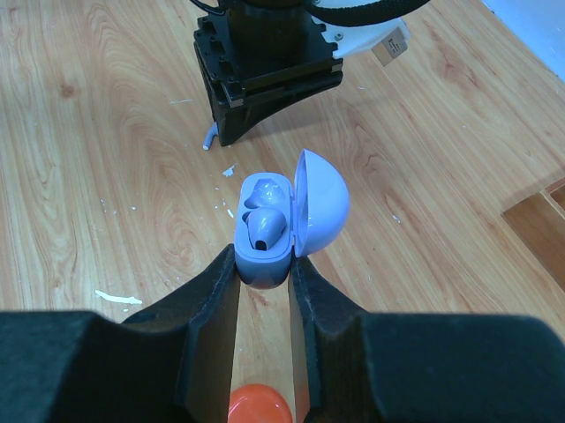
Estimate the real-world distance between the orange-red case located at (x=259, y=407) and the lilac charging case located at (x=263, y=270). 145 millimetres
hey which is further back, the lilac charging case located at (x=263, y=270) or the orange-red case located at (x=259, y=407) The orange-red case
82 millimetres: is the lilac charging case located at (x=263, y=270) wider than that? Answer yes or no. No
